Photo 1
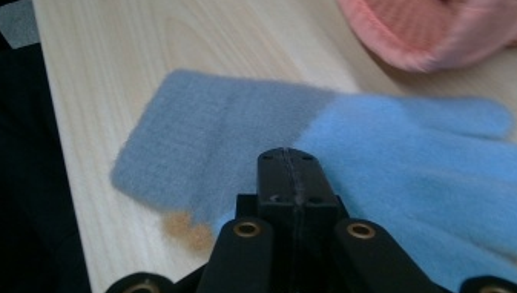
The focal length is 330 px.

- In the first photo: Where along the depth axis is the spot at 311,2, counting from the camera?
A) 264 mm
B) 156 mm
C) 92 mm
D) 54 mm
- B) 156 mm
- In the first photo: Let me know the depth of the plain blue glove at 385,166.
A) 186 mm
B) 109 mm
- B) 109 mm
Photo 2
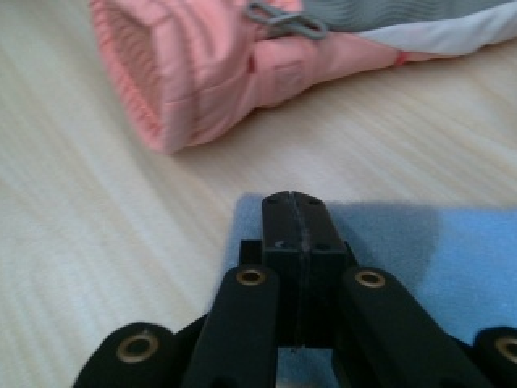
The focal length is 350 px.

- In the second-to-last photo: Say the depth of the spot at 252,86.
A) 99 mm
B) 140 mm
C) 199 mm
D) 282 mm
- B) 140 mm
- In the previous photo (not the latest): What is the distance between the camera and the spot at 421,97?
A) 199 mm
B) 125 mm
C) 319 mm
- B) 125 mm
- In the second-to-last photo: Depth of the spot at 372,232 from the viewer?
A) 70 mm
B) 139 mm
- A) 70 mm
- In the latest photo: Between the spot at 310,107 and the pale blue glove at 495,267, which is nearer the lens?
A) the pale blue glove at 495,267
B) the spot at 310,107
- A) the pale blue glove at 495,267
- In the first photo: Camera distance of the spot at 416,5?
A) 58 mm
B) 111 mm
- B) 111 mm
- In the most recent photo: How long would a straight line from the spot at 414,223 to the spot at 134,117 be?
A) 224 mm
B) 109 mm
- B) 109 mm
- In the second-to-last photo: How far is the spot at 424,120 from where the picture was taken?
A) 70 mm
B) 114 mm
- B) 114 mm
